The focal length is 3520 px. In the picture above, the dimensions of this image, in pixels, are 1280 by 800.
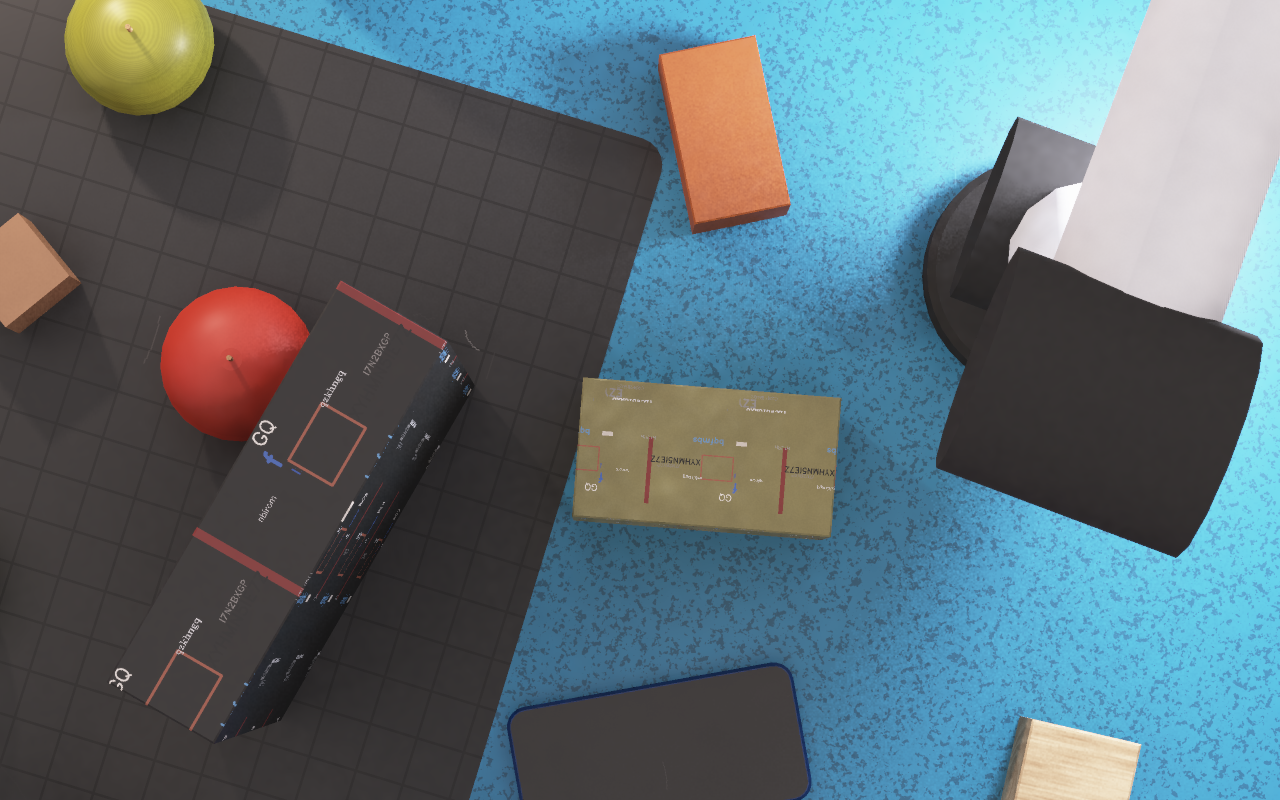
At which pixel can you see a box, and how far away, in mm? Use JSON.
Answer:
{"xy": [706, 459], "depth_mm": 1697}

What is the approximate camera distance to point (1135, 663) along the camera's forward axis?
1.775 m

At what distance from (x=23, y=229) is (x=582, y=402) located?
294 millimetres

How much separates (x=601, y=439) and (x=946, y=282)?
0.195 meters

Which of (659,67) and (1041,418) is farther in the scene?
(659,67)

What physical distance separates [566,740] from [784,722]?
110 millimetres

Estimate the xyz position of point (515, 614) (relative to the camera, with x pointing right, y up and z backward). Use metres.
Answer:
(-0.063, -0.108, -1.773)

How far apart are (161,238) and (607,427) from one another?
0.260 metres

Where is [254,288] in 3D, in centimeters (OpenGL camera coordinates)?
(-19.1, 5.5, -174.1)

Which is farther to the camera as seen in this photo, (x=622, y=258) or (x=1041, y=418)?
(x=622, y=258)

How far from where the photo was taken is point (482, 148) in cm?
178.7

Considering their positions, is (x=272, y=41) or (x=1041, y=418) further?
(x=272, y=41)

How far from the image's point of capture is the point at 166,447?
5.829ft

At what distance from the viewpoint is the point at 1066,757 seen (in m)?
1.717

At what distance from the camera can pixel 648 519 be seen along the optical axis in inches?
66.75

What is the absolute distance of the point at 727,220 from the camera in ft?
5.746

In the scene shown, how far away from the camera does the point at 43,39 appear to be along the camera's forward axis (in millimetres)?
1788

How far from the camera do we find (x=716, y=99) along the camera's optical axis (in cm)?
174.1
